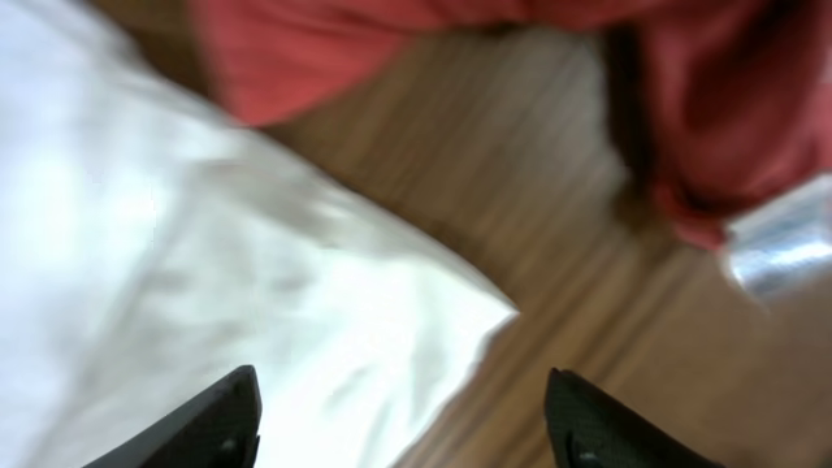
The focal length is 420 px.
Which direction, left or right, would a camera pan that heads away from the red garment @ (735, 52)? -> left
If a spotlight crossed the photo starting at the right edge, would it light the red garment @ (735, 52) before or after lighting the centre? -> before
